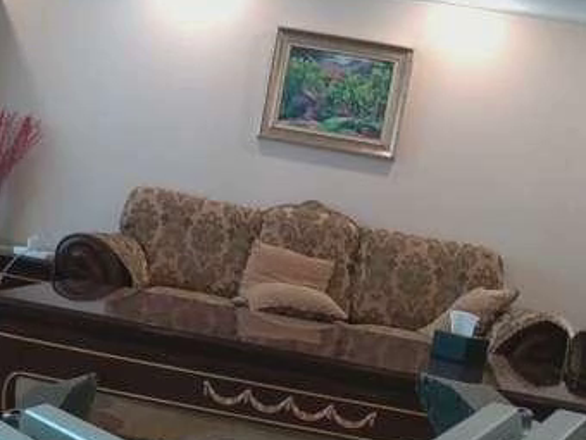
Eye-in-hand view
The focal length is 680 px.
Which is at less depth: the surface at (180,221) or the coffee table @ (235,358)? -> the coffee table @ (235,358)
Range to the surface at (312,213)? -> 3.75 m
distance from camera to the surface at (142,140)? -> 3.95 m
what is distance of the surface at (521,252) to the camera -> 3.97 m
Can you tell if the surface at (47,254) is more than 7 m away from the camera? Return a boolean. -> false
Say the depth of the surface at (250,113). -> 3.98 m
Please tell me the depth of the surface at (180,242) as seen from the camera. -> 3.60 m
